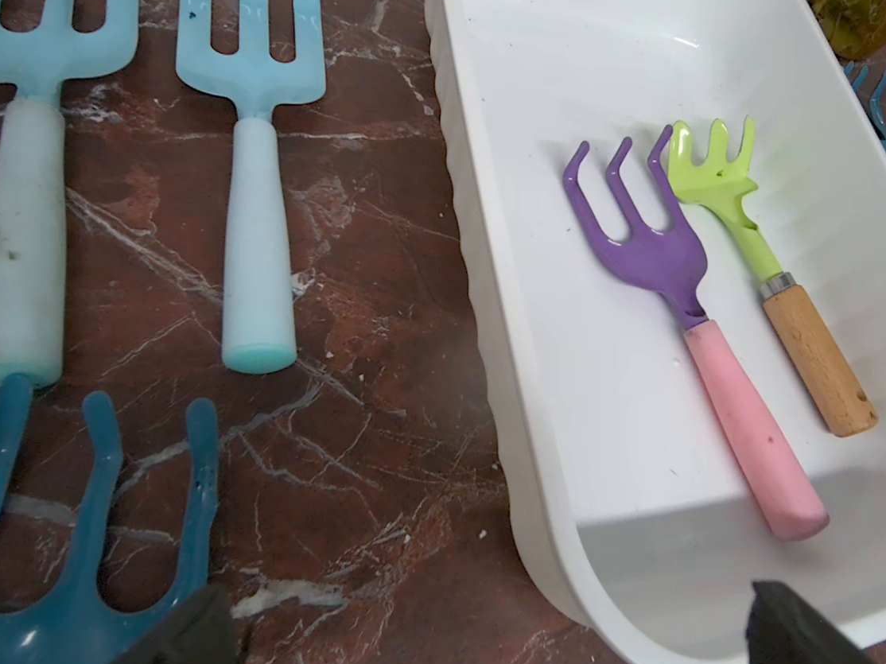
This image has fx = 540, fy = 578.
> For lining up with the pink handle at x=786, y=495, which lateral direction is correct for the gripper?
right
> As pictured, are the gripper fingers to the right or the left of the wooden handle at x=813, y=349?
left
> With respect to the picture, does the pink handle at x=786, y=495 head down or up to reach the wooden handle at x=813, y=349?
up
